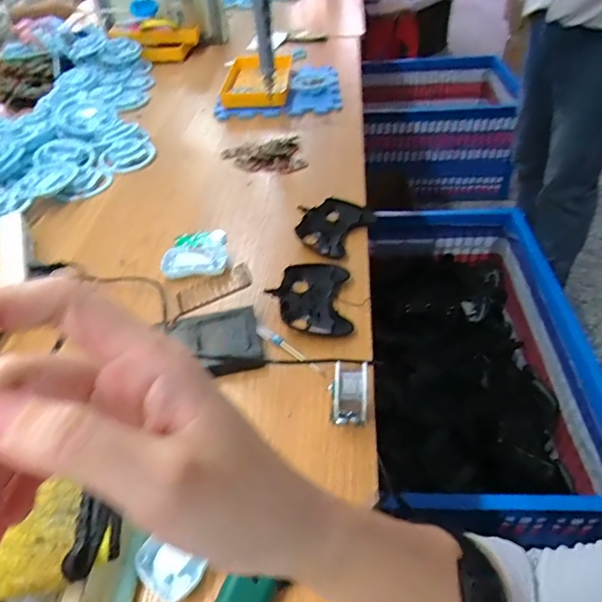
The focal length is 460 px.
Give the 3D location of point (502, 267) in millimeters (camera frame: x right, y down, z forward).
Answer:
(603, -100, 1364)

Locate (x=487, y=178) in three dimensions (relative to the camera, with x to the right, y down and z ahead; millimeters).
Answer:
(863, -566, 2111)

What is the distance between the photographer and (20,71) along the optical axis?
4.042 feet

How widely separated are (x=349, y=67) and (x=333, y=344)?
1.00m

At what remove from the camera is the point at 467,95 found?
2286 millimetres

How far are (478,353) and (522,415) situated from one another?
0.681 feet

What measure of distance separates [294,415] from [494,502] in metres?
0.44

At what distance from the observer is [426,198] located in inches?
87.70

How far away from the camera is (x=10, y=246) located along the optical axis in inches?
25.16

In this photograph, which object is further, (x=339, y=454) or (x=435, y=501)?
(x=435, y=501)

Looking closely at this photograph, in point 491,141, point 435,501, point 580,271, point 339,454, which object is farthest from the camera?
point 491,141

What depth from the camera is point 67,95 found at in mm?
1026

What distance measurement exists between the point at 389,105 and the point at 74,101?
4.187 ft

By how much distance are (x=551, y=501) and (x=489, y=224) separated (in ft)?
2.73

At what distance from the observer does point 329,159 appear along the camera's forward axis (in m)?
0.88

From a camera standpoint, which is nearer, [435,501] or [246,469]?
[246,469]

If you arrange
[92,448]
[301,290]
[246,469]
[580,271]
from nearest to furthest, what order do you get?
[92,448] < [246,469] < [301,290] < [580,271]

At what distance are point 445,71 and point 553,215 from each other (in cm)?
124.4

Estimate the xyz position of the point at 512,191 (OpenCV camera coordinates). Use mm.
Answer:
(1015, -526, 2184)

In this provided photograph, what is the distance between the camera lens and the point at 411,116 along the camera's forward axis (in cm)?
189.6

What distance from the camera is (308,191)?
0.89m

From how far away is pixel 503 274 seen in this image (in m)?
1.35
